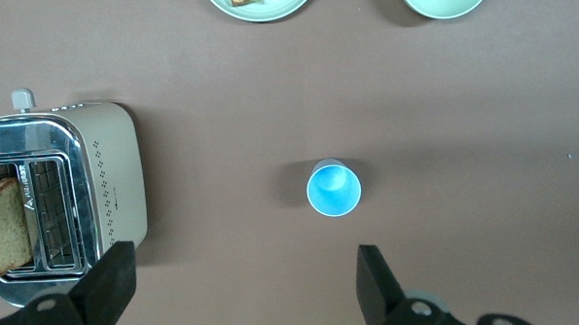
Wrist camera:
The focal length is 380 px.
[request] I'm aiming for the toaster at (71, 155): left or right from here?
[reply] left
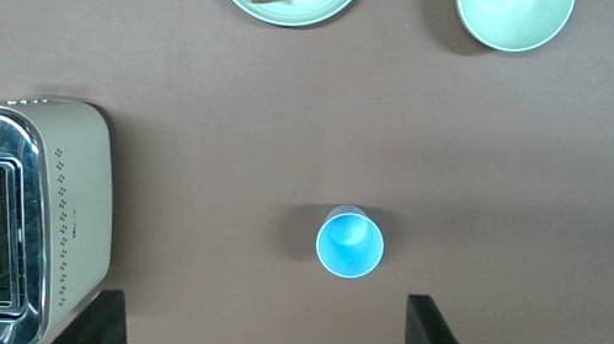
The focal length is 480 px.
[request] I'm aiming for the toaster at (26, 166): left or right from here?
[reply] left
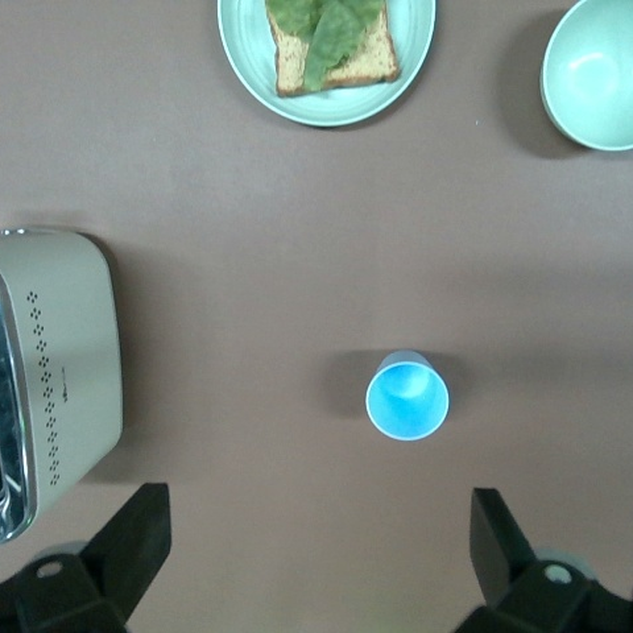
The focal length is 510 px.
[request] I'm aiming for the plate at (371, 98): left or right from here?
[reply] right
